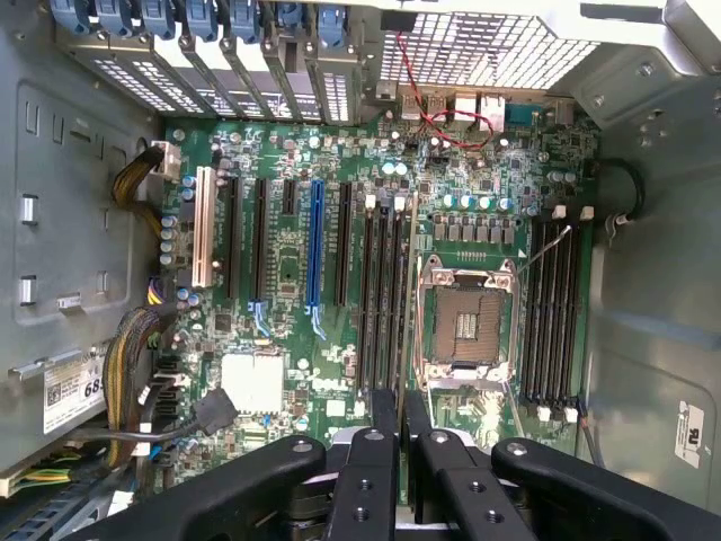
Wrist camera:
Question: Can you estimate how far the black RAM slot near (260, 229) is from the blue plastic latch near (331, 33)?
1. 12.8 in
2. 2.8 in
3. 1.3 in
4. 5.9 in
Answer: 4

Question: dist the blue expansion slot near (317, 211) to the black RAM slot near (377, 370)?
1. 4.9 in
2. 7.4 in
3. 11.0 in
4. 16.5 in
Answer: 1

